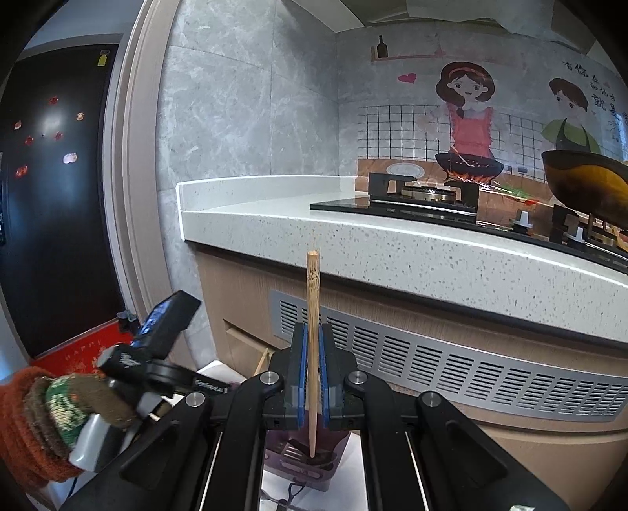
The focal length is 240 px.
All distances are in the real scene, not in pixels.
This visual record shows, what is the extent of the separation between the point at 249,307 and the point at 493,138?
0.775m

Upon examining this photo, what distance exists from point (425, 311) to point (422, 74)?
76.0 cm

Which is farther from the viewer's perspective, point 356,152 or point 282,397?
point 356,152

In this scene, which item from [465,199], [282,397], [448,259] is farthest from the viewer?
[465,199]

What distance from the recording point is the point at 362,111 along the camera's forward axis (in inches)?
27.06

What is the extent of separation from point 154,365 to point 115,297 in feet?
5.710

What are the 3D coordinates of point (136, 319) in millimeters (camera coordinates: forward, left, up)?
(1212, 1119, -339)

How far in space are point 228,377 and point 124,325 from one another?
1.337 meters

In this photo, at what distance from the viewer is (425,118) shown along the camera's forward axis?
585 mm

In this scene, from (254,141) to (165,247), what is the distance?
0.303 m

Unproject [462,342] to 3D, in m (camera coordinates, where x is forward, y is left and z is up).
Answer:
(0.199, -0.149, -0.076)

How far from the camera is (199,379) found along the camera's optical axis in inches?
6.91

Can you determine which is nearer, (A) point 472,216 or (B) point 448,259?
(B) point 448,259

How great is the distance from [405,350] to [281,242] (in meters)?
0.180

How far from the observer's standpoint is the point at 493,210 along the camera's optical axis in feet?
1.766

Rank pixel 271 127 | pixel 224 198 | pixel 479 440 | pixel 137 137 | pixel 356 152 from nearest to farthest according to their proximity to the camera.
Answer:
1. pixel 479 440
2. pixel 137 137
3. pixel 224 198
4. pixel 271 127
5. pixel 356 152

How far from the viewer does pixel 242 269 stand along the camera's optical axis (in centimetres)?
35.6

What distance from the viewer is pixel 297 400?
0.071 meters

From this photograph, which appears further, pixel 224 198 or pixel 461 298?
pixel 224 198

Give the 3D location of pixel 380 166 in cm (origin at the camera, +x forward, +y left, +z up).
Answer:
(72.3, -22.0, 32.5)

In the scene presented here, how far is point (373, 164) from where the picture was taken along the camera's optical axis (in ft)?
2.410

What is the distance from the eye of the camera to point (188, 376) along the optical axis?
16.8 cm

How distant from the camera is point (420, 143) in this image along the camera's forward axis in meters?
0.624
